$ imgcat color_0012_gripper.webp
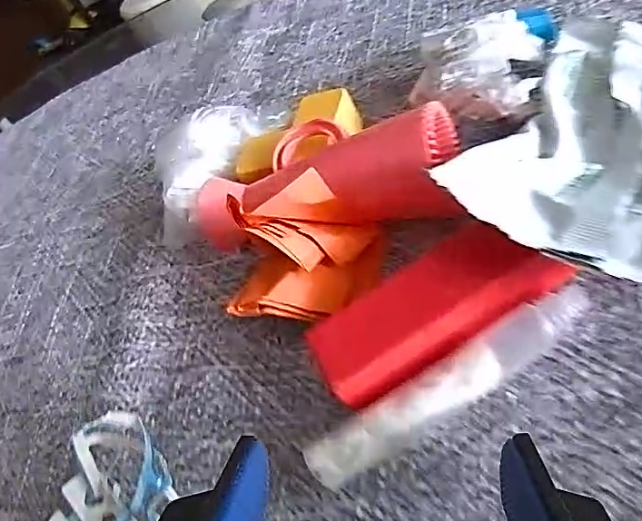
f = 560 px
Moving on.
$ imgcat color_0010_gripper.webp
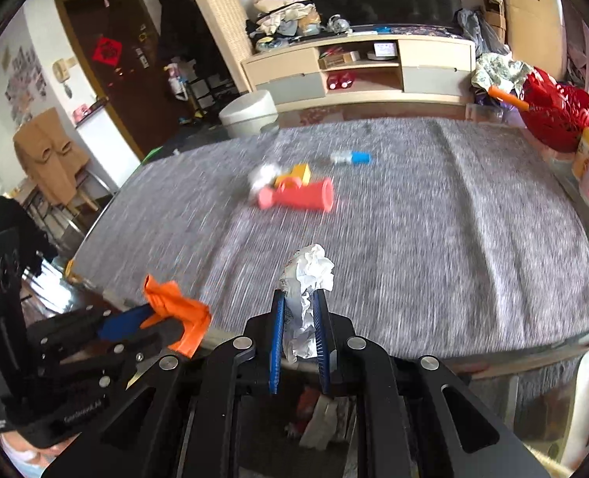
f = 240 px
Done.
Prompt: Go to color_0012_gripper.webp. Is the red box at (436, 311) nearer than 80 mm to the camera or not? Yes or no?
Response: No.

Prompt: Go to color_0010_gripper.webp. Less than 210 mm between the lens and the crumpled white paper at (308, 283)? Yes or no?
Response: Yes.

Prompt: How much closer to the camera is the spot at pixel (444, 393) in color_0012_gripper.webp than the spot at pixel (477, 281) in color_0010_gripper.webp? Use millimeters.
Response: 40 mm.

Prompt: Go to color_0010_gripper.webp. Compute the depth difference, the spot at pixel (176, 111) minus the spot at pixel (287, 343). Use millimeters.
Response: 1899 mm.

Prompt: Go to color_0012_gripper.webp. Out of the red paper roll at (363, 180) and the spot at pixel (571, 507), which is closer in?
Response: The spot at pixel (571, 507).

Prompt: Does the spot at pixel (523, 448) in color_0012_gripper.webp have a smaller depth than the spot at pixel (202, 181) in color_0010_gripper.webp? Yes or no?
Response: Yes.

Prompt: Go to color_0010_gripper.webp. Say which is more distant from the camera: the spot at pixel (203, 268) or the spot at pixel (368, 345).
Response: The spot at pixel (203, 268).

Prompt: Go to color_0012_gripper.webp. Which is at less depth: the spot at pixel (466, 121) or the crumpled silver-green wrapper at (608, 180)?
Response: The crumpled silver-green wrapper at (608, 180).

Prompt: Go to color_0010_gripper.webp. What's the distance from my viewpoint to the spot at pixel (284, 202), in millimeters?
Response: 294 mm.

